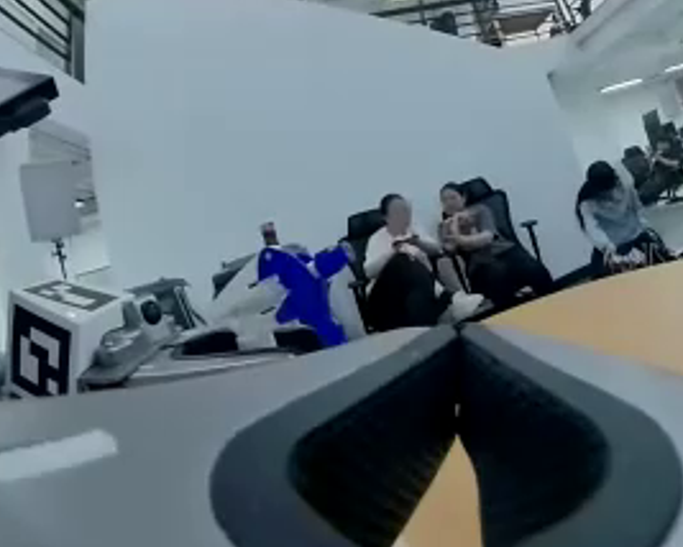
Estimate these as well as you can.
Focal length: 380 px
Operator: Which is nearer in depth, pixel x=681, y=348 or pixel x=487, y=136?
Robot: Should be pixel x=681, y=348.
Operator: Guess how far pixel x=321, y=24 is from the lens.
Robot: Maybe 2.35 m.
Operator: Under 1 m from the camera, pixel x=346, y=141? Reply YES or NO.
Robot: NO
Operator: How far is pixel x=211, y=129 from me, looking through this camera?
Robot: Its depth is about 2.41 m.
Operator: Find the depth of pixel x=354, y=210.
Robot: It's about 2.40 m away.
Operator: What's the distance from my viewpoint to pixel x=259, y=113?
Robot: Around 2.39 m.
